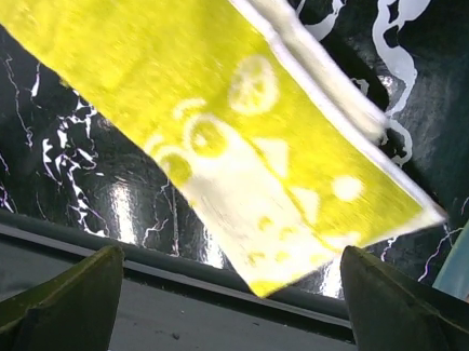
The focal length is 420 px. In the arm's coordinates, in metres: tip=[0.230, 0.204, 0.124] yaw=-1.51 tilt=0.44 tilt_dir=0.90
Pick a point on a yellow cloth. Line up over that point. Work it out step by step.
Yellow cloth: pixel (136, 18)
Going straight down, the gripper lands at: (292, 140)
Error right in the picture ≈ -0.090 m
Error up in the picture ≈ 0.056 m
Picture right, in the arm's axes = (cos(yaw), sin(yaw)) = (cos(-1.51), sin(-1.51)) = (0.061, -0.998)
Picture up, in the arm's axes = (-sin(yaw), cos(yaw)) = (0.998, 0.061)
Move = error right × picture right + error up × picture up = -0.090 × (0.061, -0.998) + 0.056 × (0.998, 0.061) = (0.050, 0.093) m
Goal = tip + move = (0.230, 0.204) + (0.050, 0.093) = (0.280, 0.297) m
Length of the move = √(0.050² + 0.093²) = 0.106 m
Lined up before the move (within 0.02 m)? 0.106 ≥ 0.02, so no
